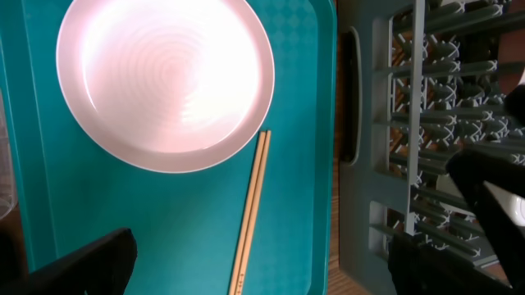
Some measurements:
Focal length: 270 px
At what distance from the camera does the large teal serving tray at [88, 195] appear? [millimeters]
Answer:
~249 mm
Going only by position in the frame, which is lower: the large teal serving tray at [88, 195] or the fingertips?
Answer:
The fingertips
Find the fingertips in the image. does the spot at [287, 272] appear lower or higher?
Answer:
Lower
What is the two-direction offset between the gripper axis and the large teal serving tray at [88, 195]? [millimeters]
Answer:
165 mm to the left, 78 mm down
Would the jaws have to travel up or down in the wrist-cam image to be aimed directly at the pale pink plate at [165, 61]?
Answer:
Up
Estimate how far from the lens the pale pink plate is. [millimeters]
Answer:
~251 mm
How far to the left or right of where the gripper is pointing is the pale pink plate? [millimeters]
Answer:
92 mm to the left
